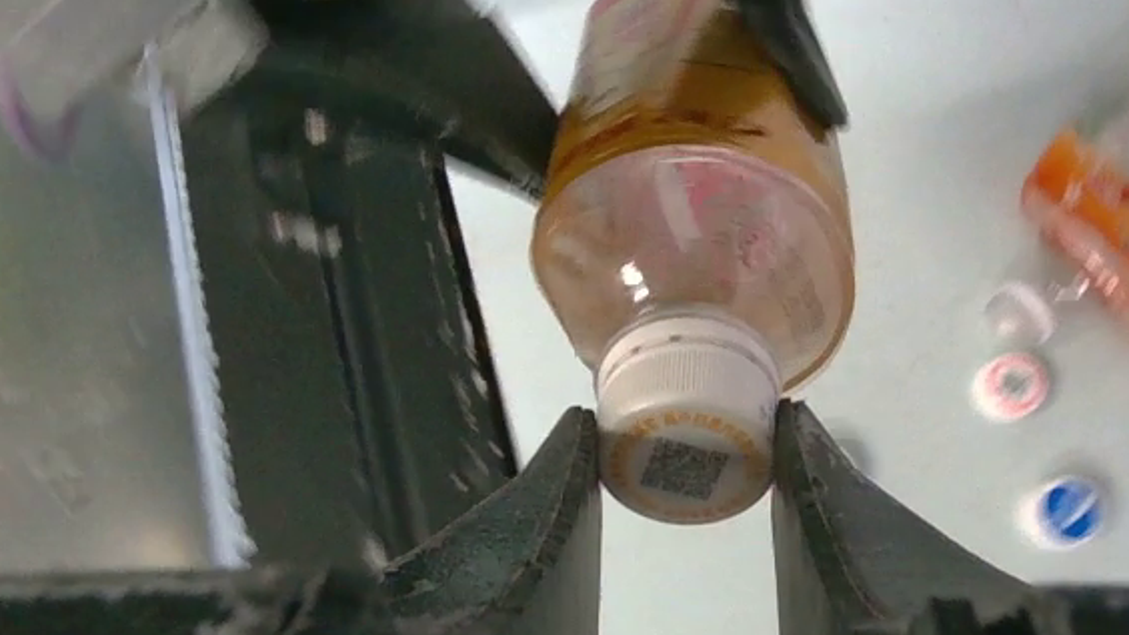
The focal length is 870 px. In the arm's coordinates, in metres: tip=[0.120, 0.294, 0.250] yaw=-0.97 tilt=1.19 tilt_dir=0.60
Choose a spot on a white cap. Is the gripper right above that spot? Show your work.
White cap: at (689, 375)
Going straight down, the gripper lands at: (689, 421)
Gap right in the image ~ 0.000 m
Gap up in the image ~ 0.002 m
Image right, in the arm's axes = (cos(yaw), sin(yaw)) = (cos(-0.97), sin(-0.97)) = (0.565, -0.825)
Image up, in the arm's axes = (-sin(yaw), cos(yaw)) = (0.825, 0.565)
Move = gap right * image right + gap up * image up = 0.000 * (0.565, -0.825) + 0.002 * (0.825, 0.565) = (0.002, 0.001) m
New position = tip + move = (0.120, 0.294) + (0.002, 0.001) = (0.122, 0.295) m
Distance to move = sqrt(0.002**2 + 0.001**2) = 0.002 m
Lined up (within 0.02 m)? 0.002 < 0.02, so yes
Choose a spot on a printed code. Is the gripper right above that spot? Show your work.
Printed code: at (683, 467)
Going straight down, the gripper lands at: (689, 421)
Gap right in the image ~ -0.001 m
Gap up in the image ~ -0.010 m
Image right, in the arm's axes = (cos(yaw), sin(yaw)) = (cos(-0.97), sin(-0.97)) = (0.565, -0.825)
Image up, in the arm's axes = (-sin(yaw), cos(yaw)) = (0.825, 0.565)
Move = gap right * image right + gap up * image up = -0.001 * (0.565, -0.825) + (-0.010) * (0.825, 0.565) = (-0.009, -0.005) m
New position = tip + move = (0.120, 0.294) + (-0.009, -0.005) = (0.111, 0.289) m
Distance to move = sqrt((-0.009)**2 + (-0.005)**2) = 0.010 m
Lined up (within 0.02 m)? 0.010 < 0.02, so yes
